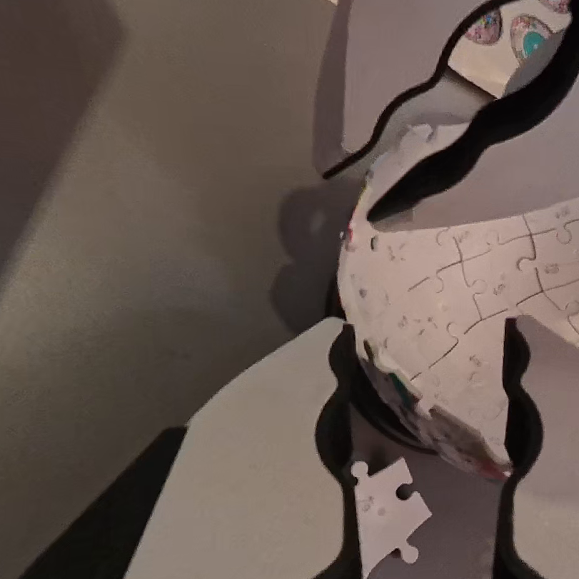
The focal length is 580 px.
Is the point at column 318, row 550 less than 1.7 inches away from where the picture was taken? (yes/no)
no
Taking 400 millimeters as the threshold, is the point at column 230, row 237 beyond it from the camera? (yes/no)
no
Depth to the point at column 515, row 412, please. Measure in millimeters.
Roughly 92 millimeters.
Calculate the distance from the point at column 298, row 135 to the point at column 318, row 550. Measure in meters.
Around 0.176 meters.
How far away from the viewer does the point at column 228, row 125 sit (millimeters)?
That's 214 millimeters.
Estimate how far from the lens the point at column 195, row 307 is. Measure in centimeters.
Around 18.8 centimeters.
